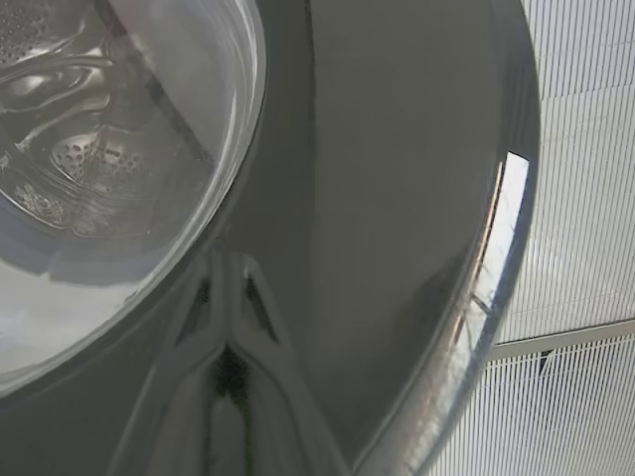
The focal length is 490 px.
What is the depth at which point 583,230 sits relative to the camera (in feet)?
5.65

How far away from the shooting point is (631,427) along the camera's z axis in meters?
2.14

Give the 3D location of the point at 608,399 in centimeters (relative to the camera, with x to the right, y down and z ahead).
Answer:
(110.0, 61.9, 205.1)

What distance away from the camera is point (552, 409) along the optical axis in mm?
2032

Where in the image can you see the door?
[385,90]

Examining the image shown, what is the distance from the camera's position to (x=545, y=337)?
1.88 meters

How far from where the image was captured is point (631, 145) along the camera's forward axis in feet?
5.35

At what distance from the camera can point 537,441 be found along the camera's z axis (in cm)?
209.1

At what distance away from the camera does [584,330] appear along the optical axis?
1.89 m

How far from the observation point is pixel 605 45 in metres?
1.50

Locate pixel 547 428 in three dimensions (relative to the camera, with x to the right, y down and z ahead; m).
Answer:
(0.886, 0.746, 2.070)
